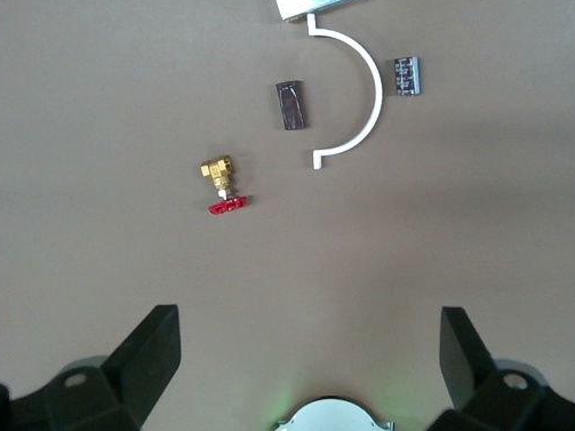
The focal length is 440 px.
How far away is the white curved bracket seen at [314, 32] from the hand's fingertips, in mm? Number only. 448
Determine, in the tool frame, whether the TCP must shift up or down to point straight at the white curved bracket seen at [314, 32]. up
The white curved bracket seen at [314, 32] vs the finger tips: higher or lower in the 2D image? higher
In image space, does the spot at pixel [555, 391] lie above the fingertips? no
